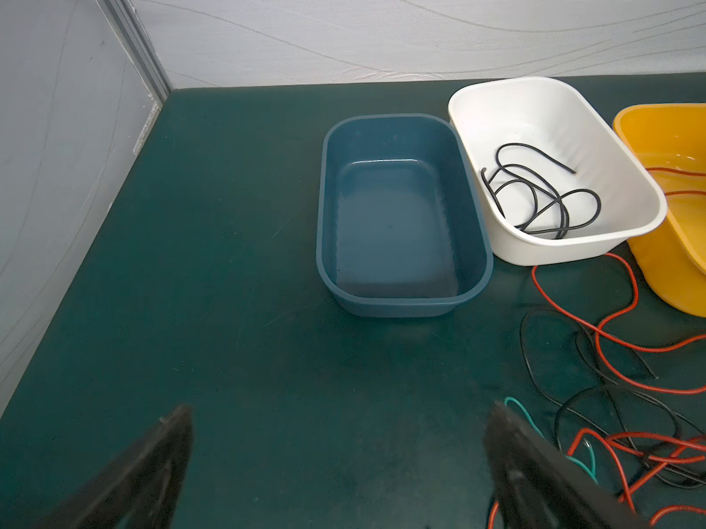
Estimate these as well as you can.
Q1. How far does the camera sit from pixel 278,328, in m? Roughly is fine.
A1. 0.32

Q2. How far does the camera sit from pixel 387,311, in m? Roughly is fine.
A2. 0.28

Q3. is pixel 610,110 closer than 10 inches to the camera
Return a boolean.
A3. False

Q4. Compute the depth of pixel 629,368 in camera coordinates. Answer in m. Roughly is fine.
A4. 0.30

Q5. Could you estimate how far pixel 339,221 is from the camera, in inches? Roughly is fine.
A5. 15

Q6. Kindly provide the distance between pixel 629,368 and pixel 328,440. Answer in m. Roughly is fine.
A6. 0.29

